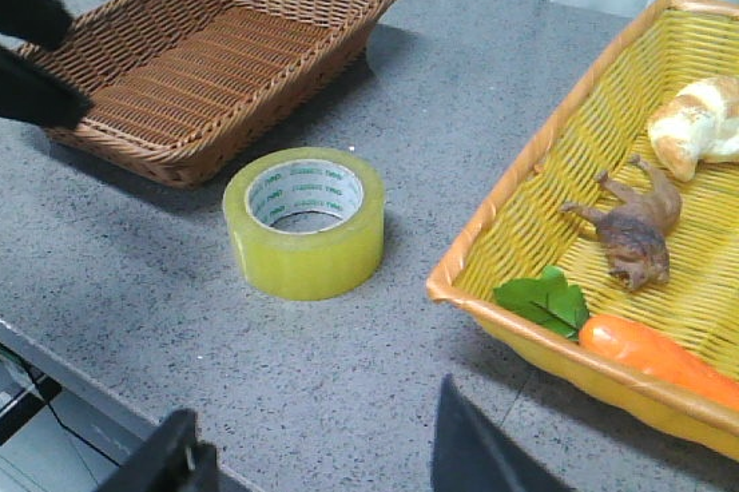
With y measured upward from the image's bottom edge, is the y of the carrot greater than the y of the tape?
no
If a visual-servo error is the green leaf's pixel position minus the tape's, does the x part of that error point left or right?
right
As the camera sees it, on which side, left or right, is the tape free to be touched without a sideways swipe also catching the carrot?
left
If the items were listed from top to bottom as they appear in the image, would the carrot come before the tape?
no
